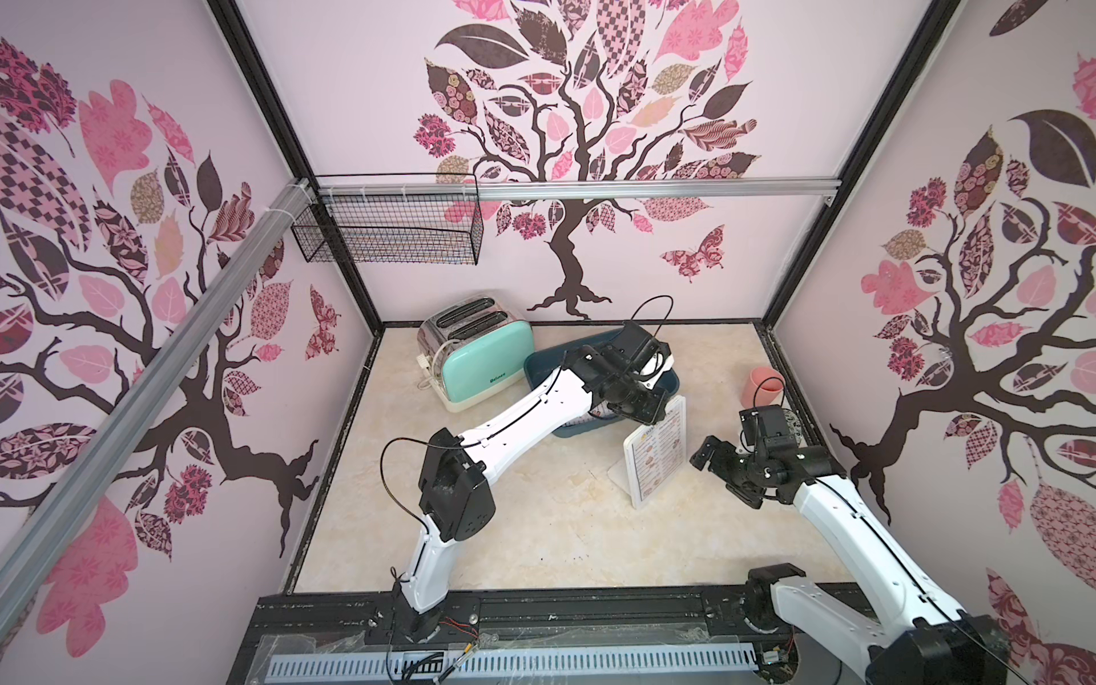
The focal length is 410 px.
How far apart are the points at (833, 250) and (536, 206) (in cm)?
73.5
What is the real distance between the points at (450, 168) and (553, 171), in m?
0.232
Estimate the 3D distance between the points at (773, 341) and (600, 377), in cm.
91.6
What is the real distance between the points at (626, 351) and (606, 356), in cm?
3.1
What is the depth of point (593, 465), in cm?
94.8
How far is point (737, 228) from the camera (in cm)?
108.4
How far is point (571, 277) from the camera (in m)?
1.176
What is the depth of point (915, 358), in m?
0.781
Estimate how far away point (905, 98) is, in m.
0.794
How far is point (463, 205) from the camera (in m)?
0.944
